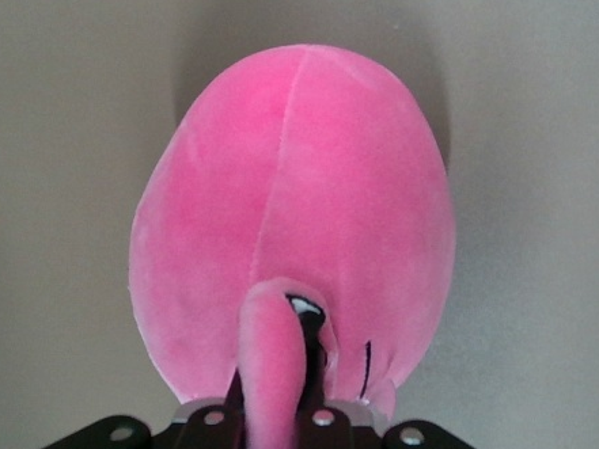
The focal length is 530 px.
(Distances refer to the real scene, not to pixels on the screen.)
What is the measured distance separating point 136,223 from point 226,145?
0.171 ft

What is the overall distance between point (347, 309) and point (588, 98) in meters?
0.16

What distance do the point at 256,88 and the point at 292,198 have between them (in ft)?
0.16

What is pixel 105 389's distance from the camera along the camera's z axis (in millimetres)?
408

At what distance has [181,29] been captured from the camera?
0.28 m

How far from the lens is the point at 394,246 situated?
0.590 ft

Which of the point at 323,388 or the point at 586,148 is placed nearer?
the point at 323,388

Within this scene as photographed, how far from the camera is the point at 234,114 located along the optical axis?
0.19 m

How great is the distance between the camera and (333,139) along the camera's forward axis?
17.9 cm

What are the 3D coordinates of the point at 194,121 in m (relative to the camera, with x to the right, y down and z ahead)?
(-0.040, -0.040, 0.202)

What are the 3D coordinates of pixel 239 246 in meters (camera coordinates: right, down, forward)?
(-0.019, 0.007, 0.171)

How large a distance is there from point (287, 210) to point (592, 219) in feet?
0.57

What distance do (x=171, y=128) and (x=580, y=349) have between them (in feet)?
0.85

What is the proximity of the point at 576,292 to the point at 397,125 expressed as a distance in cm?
15.3

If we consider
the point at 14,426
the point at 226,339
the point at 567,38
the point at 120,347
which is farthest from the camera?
the point at 14,426

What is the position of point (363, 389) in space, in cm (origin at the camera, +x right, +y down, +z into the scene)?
(2.1, 5.4, 17.3)

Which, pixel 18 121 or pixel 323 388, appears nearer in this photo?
pixel 323 388

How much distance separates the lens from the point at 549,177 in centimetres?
25.4

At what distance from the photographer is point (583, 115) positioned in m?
0.24

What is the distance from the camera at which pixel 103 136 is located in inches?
12.46

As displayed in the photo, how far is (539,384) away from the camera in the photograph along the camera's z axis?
0.30 meters

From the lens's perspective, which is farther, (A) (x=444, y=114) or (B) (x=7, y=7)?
(B) (x=7, y=7)

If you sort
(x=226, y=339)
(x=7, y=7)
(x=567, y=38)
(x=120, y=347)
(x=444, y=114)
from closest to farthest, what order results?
(x=226, y=339) < (x=567, y=38) < (x=444, y=114) < (x=7, y=7) < (x=120, y=347)
